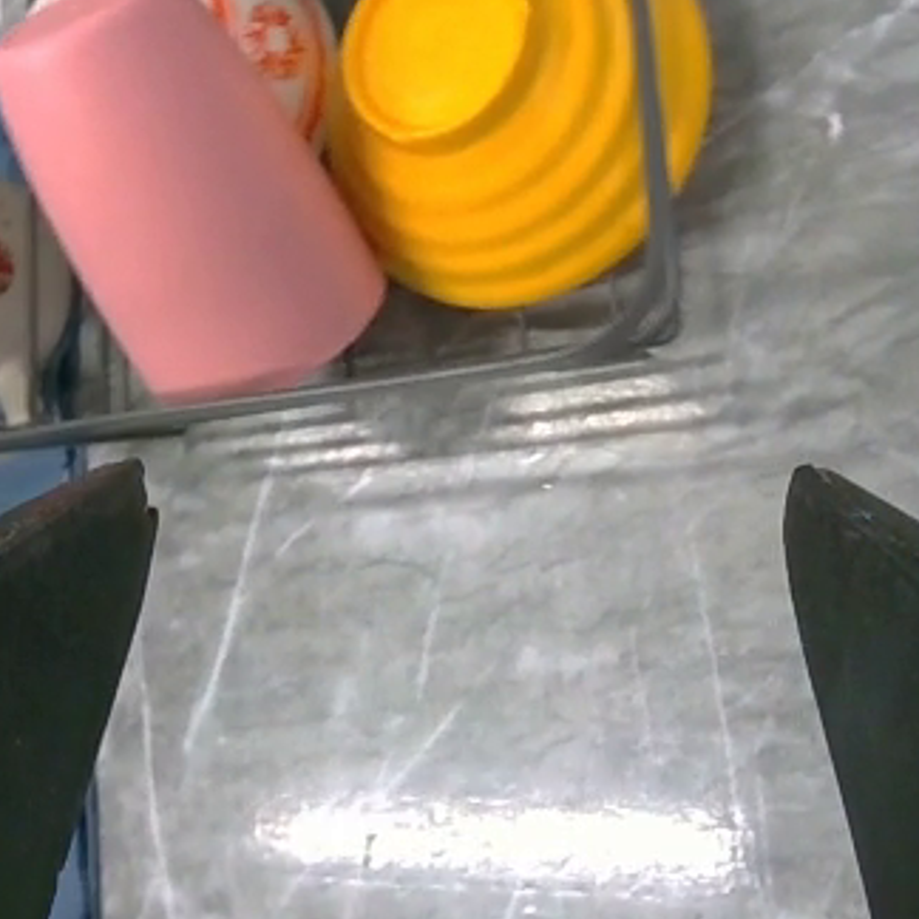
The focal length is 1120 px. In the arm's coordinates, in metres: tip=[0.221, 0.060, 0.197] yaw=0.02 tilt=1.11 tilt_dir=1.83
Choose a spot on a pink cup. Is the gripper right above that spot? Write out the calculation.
Pink cup: pixel (216, 251)
Spot straight below the gripper: (773, 530)
Gap right in the picture ≈ -0.117 m
Gap up in the picture ≈ 0.068 m
Picture right, in the arm's axes = (cos(yaw), sin(yaw)) = (cos(0.02), sin(0.02)) = (1.000, 0.020)
Picture up, in the arm's axes = (-sin(yaw), cos(yaw)) = (-0.020, 1.000)
Move = gap right · picture right + gap up · picture up = -0.117 · (1.000, 0.020) + 0.068 · (-0.020, 1.000) = (-0.118, 0.066) m
New position = tip + move = (0.221, 0.060) + (-0.118, 0.066) = (0.103, 0.126) m
Length of the move = √((-0.118)² + 0.066²) = 0.135 m
Lined up (within 0.02 m)? 0.135 ≥ 0.02, so no
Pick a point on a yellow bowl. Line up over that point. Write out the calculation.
Yellow bowl: pixel (483, 143)
Spot straight below the gripper: (773, 530)
Gap right in the picture ≈ -0.058 m
Gap up in the picture ≈ 0.100 m
Picture right, in the arm's axes = (cos(yaw), sin(yaw)) = (cos(0.02), sin(0.02)) = (1.000, 0.020)
Picture up, in the arm's axes = (-sin(yaw), cos(yaw)) = (-0.020, 1.000)
Move = gap right · picture right + gap up · picture up = -0.058 · (1.000, 0.020) + 0.100 · (-0.020, 1.000) = (-0.060, 0.099) m
New position = tip + move = (0.221, 0.060) + (-0.060, 0.099) = (0.161, 0.159) m
Length of the move = √((-0.060)² + 0.099²) = 0.116 m
Lined up before moving (within 0.02 m)? 0.116 ≥ 0.02, so no
